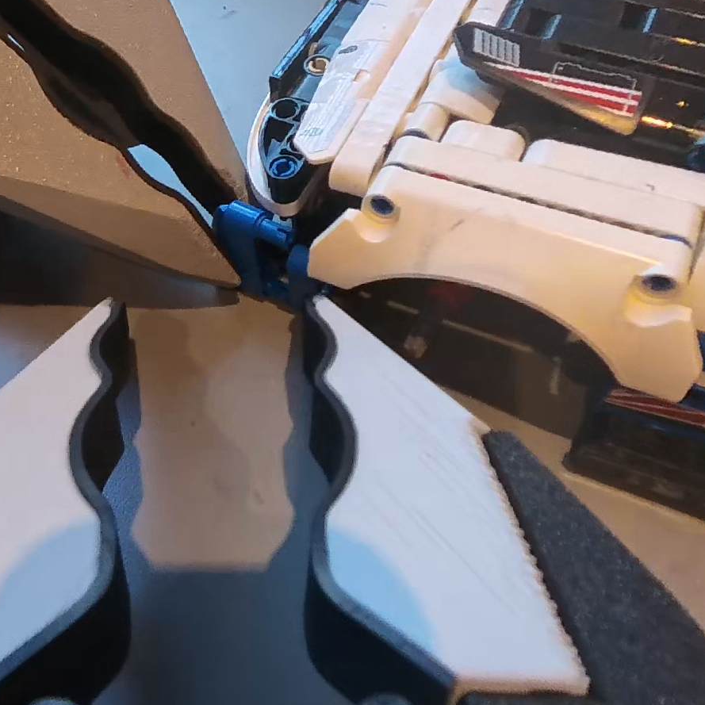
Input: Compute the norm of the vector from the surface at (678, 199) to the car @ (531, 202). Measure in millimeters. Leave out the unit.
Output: 23
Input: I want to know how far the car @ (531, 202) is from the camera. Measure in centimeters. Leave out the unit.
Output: 12.5
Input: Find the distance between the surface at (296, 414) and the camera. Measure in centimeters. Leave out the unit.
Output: 15.6
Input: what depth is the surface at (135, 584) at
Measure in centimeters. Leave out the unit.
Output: 13.4
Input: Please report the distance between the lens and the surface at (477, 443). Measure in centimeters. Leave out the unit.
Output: 10.0
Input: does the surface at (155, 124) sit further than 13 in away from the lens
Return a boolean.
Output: False
